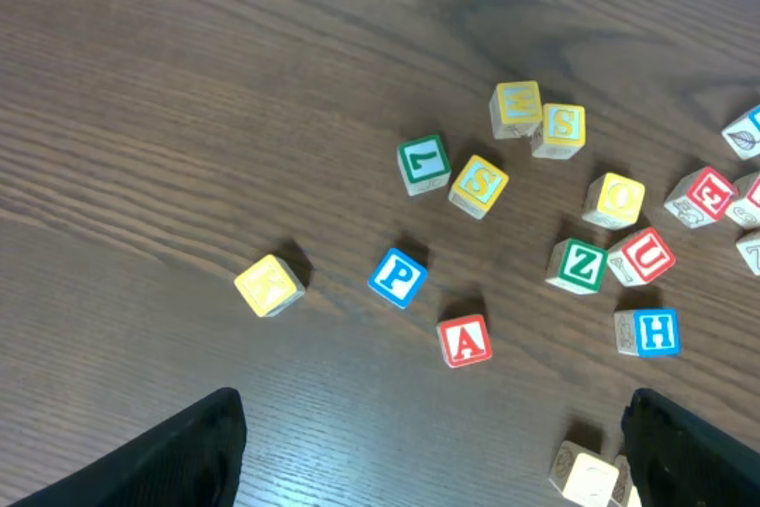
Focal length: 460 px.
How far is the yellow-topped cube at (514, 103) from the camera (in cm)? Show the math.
Actual span: about 3.8 cm
Edges: (512, 82), (519, 136)
Span in pixels = sqrt((519 - 512)^2 + (136 - 82)^2) = 54 px
Depth = focal length * actual span / span in pixels = 460 * 3.8 / 54 = 32.4 cm
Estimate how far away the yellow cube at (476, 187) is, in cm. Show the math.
Actual span: about 3.6 cm
Edges: (463, 208), (492, 165)
Span in pixels = sqrt((492 - 463)^2 + (208 - 165)^2) = 52 px
Depth = focal length * actual span / span in pixels = 460 * 3.6 / 52 = 31.8 cm
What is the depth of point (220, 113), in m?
0.341
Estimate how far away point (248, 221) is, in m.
0.331
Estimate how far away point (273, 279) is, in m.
0.297
